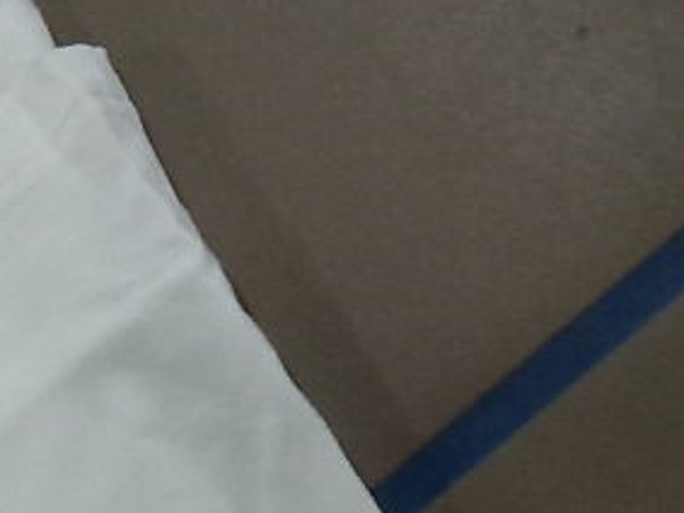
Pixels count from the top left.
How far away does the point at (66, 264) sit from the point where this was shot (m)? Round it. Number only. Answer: 0.26
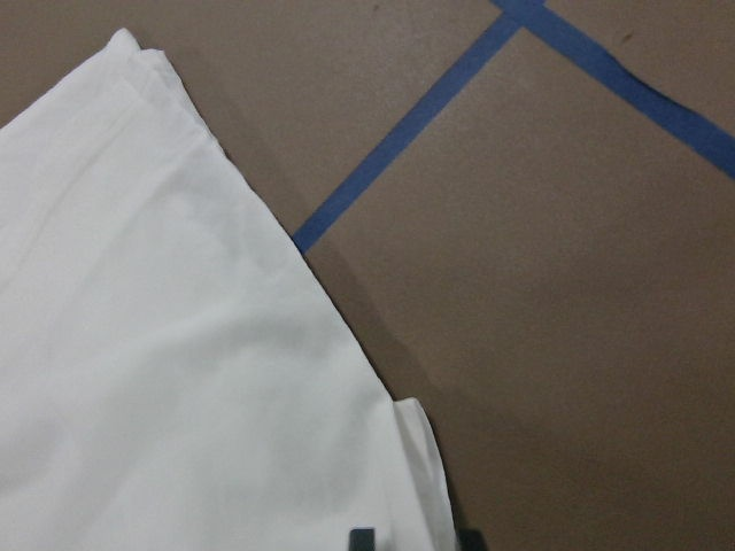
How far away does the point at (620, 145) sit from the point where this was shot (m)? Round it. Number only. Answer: 0.17
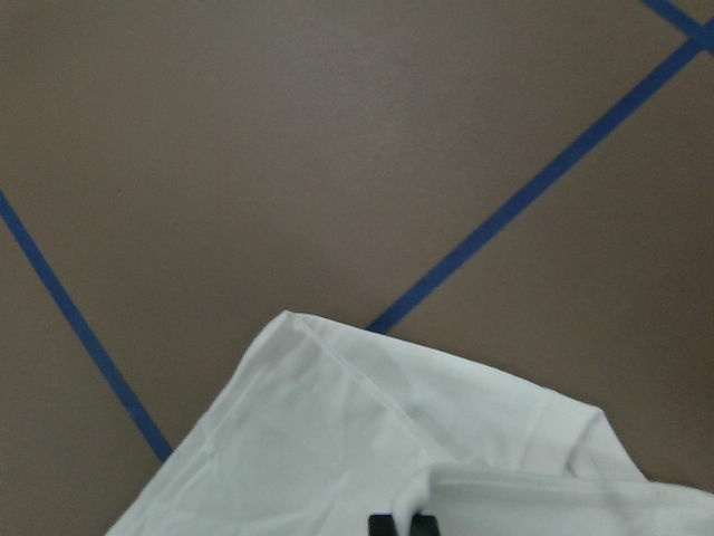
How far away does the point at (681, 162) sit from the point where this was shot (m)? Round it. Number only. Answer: 0.28
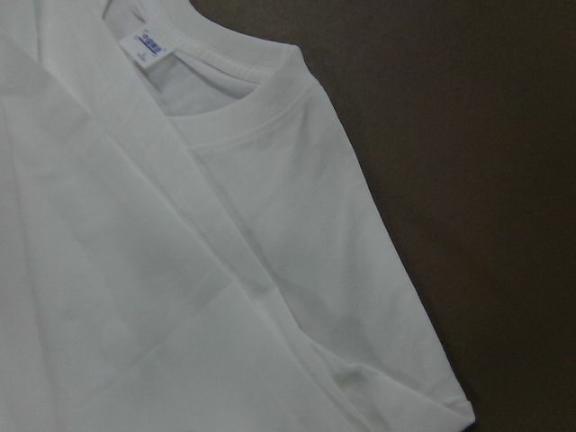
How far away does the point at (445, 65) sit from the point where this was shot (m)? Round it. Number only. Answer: 0.22
